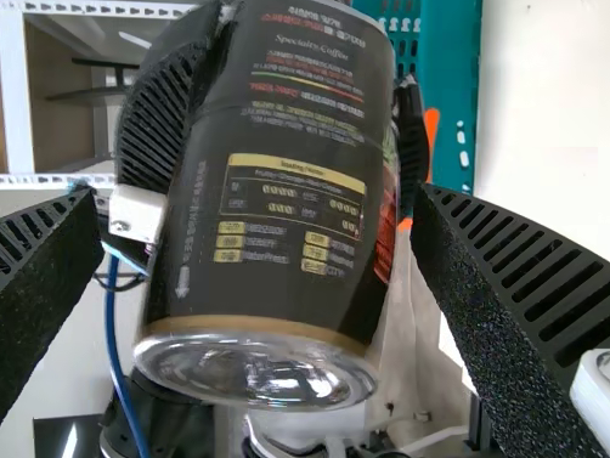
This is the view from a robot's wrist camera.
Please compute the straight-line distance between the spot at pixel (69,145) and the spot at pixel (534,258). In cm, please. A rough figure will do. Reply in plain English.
Looks like 146 centimeters.
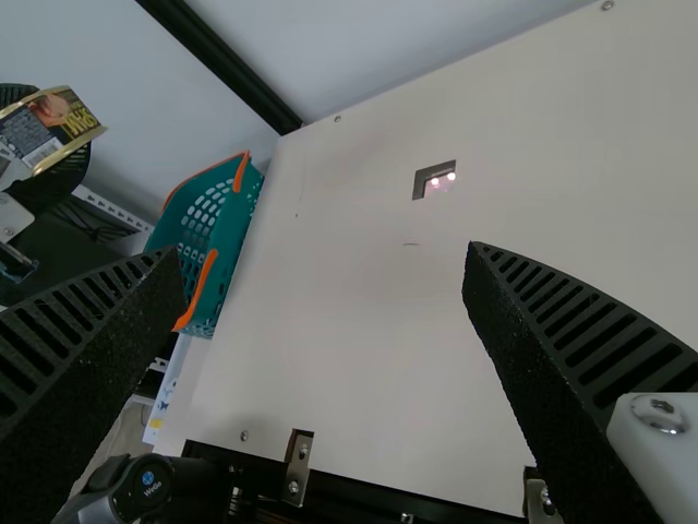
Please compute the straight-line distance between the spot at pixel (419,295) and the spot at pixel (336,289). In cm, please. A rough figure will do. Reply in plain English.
Looks like 14 centimeters.
